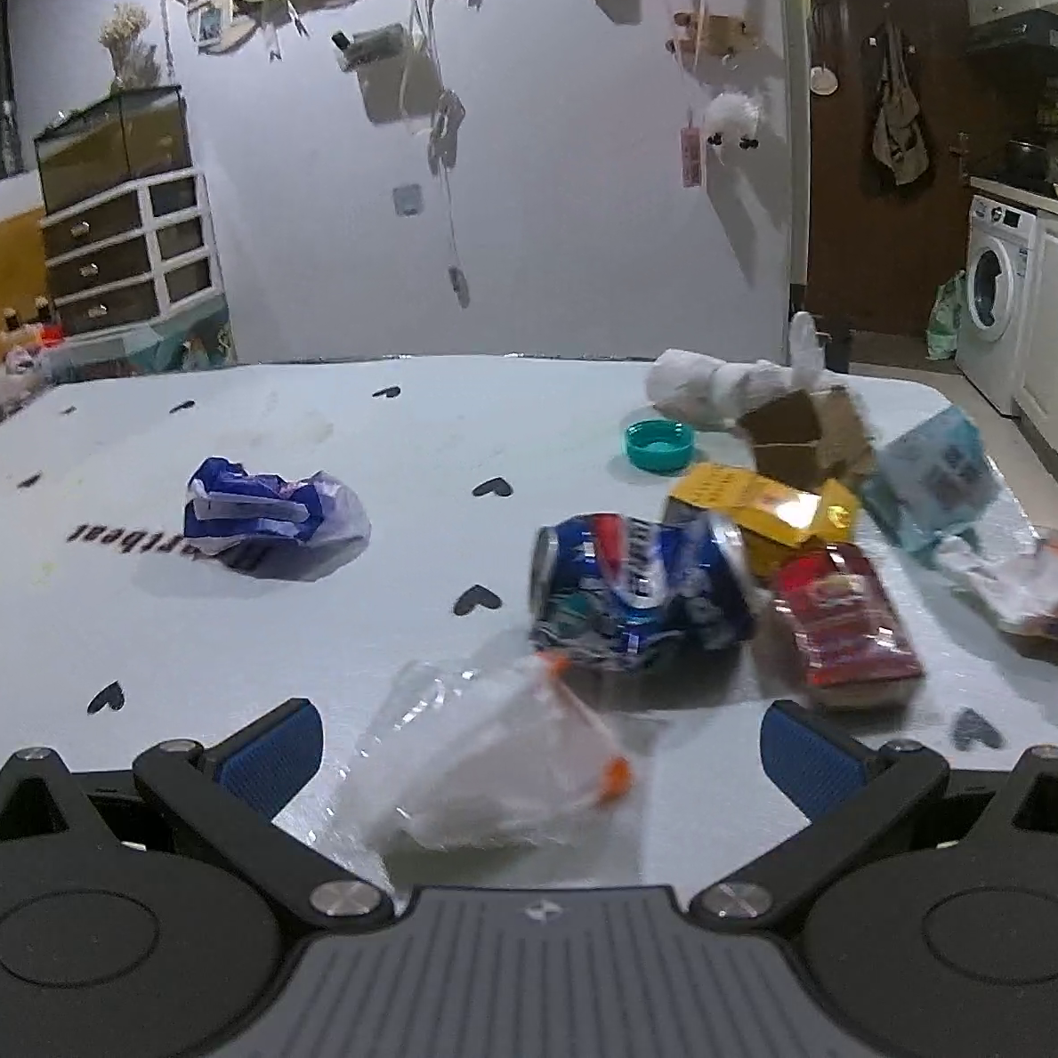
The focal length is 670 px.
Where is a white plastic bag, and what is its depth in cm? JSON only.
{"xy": [486, 758], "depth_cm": 22.2}
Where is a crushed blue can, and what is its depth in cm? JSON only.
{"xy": [624, 590], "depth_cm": 29.8}
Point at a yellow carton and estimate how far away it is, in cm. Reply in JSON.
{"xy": [777, 517], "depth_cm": 33.9}
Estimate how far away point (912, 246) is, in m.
2.585
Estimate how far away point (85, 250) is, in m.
1.020
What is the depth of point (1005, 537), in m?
0.359
